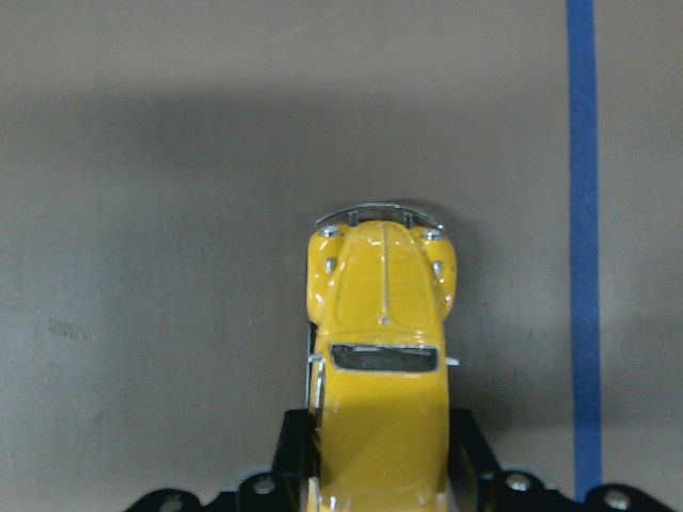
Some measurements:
The distance from the camera to the spot at pixel (354, 126) exceeds that to the spot at pixel (338, 446) by 2.0 in.
From the lens, the spot at pixel (406, 128) is about 7.2 in away.
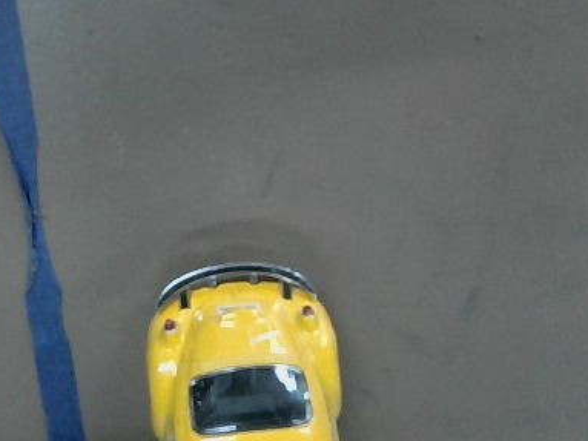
The distance from the camera to the spot at pixel (482, 86) exceeds that to the spot at pixel (229, 403) by 1.4 in.
From the lens, the spot at pixel (548, 45) is about 7.7 in away.
